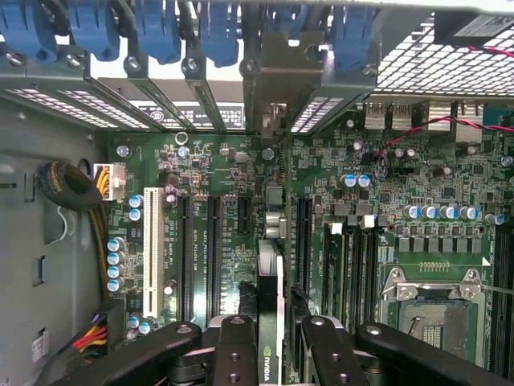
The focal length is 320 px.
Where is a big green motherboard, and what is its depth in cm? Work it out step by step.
Location: (386, 232)
Edges: (120, 200), (506, 249)
Span in the image = √((506 - 120)² + (249 - 200)²) = 389 px
Physical span ≈ 27.4 cm
Distance from the camera = focal length · physical span / span in the image = 320 · 27.4 / 389 = 22.5 cm
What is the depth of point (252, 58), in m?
0.110
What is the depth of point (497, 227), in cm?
22.4
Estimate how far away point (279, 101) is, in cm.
14.1
